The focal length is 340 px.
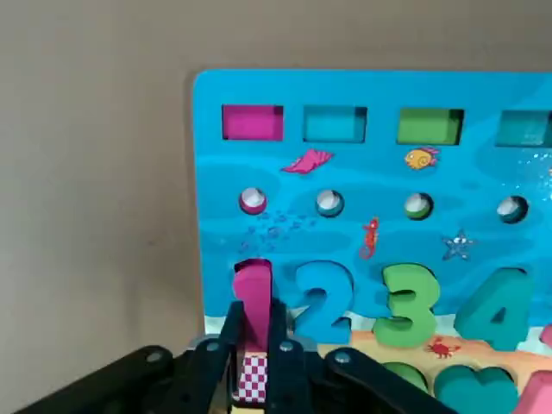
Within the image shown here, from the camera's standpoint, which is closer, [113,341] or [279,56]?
[279,56]

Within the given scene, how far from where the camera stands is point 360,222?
0.143m

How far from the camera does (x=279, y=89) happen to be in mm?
130

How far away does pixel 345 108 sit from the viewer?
0.435 feet

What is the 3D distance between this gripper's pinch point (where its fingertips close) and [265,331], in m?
0.014

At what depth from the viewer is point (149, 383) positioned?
0.098 m

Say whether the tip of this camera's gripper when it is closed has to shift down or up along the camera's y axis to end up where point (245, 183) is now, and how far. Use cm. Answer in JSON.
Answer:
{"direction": "up", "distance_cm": 6.3}

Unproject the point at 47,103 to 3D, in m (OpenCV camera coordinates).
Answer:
(-0.099, -0.047, 0.142)

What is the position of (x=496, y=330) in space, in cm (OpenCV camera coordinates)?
(9.7, 5.3, 14.7)

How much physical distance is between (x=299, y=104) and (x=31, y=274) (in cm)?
15.6

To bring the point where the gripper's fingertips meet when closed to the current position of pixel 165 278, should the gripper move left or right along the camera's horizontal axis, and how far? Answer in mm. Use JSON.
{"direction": "left", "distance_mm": 46}

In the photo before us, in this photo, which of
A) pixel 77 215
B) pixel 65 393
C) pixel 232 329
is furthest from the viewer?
pixel 77 215

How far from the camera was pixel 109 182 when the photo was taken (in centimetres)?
15.1

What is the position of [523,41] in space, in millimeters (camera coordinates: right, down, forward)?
(92, -64, 125)

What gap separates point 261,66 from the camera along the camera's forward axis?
133 mm

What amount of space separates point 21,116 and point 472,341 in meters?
0.228

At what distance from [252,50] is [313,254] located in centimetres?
8.8

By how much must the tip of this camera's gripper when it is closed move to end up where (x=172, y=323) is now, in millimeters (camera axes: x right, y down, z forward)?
(-45, 6, 13)

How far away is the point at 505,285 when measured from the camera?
0.142 meters

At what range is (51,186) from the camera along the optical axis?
0.502 feet

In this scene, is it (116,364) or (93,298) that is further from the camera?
(93,298)

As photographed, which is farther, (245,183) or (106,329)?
(106,329)

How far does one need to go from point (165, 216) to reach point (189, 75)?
6.2 centimetres

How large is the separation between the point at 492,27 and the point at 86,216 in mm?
187

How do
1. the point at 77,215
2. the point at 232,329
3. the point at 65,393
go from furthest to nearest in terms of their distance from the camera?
1. the point at 77,215
2. the point at 232,329
3. the point at 65,393

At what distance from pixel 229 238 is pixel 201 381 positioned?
70 millimetres

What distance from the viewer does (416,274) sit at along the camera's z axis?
0.143 m
